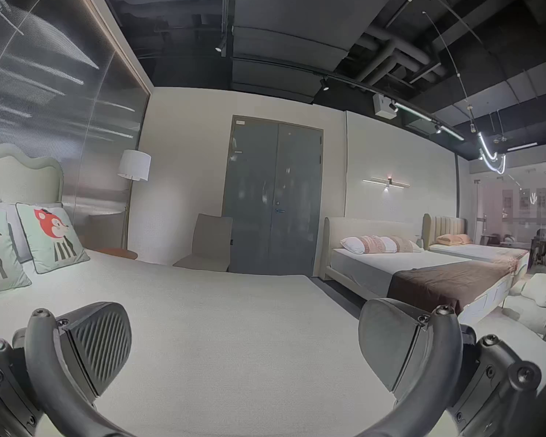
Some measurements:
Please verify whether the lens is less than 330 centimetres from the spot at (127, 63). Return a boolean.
true

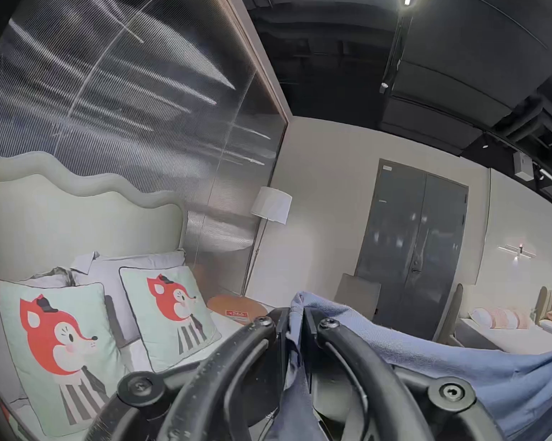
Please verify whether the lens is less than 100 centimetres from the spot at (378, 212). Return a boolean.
false

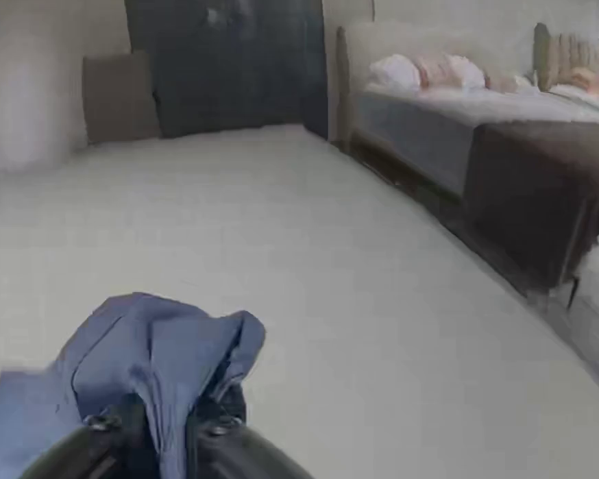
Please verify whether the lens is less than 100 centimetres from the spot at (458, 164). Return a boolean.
false

